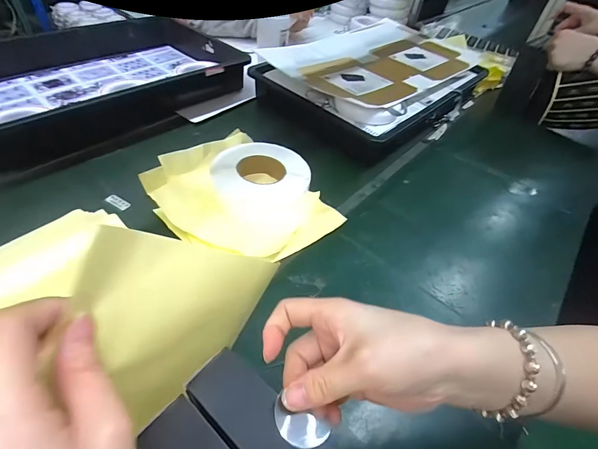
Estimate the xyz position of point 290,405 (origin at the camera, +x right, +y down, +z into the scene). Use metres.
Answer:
(-0.005, 0.102, 0.186)

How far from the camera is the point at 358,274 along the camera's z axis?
465mm

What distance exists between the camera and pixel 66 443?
11.5 centimetres

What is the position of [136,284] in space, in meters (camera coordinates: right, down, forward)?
(-0.089, 0.033, 0.180)

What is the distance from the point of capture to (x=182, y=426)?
19.0 cm

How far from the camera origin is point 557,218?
1.909 feet

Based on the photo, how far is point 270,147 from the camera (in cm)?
57.8

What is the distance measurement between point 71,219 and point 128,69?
0.513 metres

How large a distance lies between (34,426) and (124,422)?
34 mm

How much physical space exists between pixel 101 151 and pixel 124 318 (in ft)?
1.809

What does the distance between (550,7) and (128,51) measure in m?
1.261

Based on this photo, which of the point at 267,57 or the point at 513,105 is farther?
the point at 513,105

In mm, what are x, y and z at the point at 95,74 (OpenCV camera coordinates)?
(-480, -353, 778)

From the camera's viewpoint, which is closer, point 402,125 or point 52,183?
point 52,183

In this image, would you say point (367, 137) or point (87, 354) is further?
point (367, 137)

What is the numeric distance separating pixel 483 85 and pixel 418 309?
0.819m

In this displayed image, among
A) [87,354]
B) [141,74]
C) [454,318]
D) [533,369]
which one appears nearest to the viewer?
[87,354]

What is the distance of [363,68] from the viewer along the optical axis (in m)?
0.735

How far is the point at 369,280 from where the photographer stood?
0.462 m

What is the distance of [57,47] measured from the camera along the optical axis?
30.26 inches

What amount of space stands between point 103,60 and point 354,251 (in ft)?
2.643

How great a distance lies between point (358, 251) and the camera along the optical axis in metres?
0.492

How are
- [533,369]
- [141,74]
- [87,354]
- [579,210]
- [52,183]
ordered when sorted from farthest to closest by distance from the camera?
[141,74] > [579,210] > [52,183] > [533,369] > [87,354]
